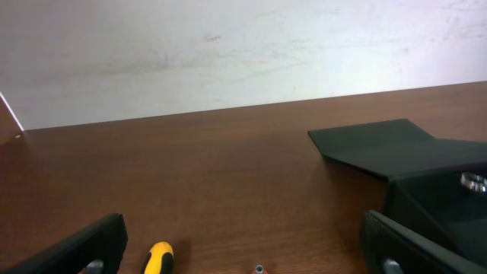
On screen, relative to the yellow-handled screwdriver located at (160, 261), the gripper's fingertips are higher.
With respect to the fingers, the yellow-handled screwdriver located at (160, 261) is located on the left.
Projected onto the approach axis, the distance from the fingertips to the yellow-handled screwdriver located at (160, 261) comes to 8.9 cm.
